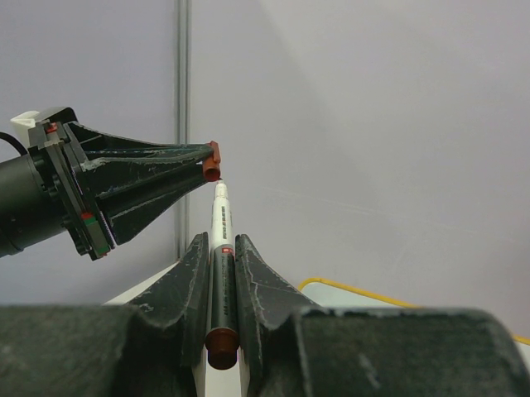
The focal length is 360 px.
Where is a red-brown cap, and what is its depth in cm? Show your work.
Location: (222, 337)
Endpoints: (222, 328), (222, 369)
Size in pixels = 369 - 328 = 41 px
Real size ≈ 1.1 cm
Depth = focal length × real size / size in pixels = 360 × 1.1 / 41 = 9.7 cm
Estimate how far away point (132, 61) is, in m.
0.783
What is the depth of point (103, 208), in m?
0.214
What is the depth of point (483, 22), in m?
0.573
